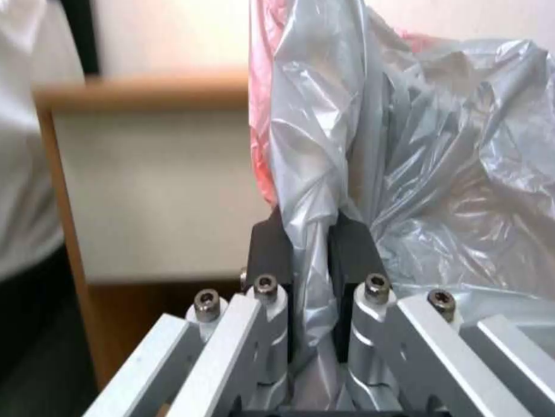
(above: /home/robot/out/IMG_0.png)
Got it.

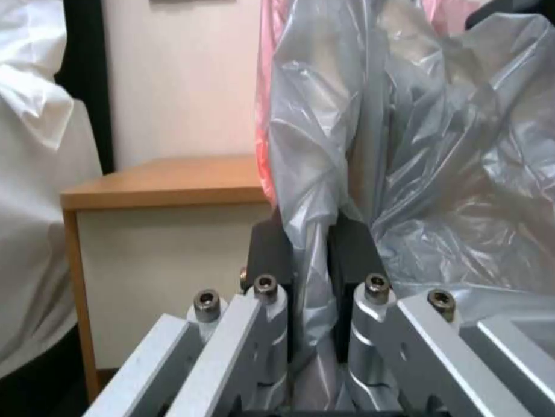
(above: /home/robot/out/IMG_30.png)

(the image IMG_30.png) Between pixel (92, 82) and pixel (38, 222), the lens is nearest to pixel (38, 222).
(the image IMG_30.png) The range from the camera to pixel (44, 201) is 376 mm.
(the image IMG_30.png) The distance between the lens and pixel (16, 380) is 321 mm.
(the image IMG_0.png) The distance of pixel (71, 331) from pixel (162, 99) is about 312 mm.
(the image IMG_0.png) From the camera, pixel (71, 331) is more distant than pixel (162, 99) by 147 mm.
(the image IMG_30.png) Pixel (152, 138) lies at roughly 625 mm from the camera.
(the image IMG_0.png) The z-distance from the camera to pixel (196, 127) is 288 mm.
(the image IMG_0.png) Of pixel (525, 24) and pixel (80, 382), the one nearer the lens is pixel (80, 382).
